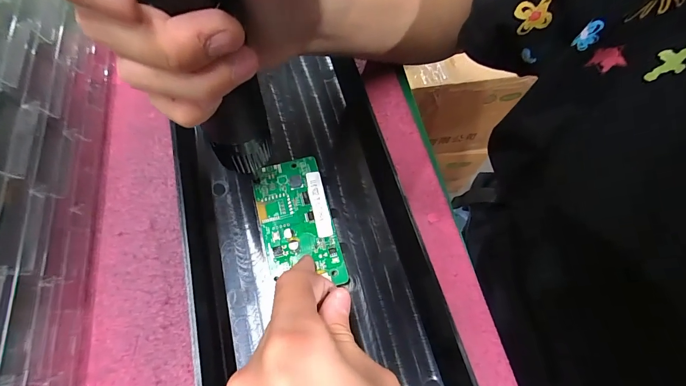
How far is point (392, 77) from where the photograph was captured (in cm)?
29.7

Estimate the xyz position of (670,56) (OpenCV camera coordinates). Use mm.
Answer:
(200, -83, 209)

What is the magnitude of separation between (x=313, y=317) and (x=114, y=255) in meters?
0.17

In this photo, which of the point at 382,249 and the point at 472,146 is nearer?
the point at 382,249

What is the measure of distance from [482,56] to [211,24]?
25.1 cm

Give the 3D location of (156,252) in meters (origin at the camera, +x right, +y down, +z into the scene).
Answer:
(-0.127, 0.040, 0.233)

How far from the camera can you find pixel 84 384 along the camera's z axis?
20.0 cm

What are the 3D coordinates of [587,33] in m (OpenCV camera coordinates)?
(0.166, -0.108, 0.233)

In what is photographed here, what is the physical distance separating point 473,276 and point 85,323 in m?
0.25

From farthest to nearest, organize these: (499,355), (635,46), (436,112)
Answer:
(436,112) → (635,46) → (499,355)

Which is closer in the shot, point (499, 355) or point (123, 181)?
point (499, 355)

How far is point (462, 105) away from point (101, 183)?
0.61 metres

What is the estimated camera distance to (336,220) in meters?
0.24

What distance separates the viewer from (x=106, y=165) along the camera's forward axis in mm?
255

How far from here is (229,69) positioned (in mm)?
130

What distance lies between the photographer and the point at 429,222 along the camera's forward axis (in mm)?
245

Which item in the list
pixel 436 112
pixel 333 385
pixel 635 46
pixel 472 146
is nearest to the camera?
pixel 333 385

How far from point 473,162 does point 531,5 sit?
70.3cm

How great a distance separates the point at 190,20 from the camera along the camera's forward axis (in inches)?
4.41

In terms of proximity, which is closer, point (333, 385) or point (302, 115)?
point (333, 385)

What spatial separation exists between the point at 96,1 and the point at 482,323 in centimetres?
24.2

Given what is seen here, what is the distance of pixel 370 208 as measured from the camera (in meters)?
0.24

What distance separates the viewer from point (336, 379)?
116mm
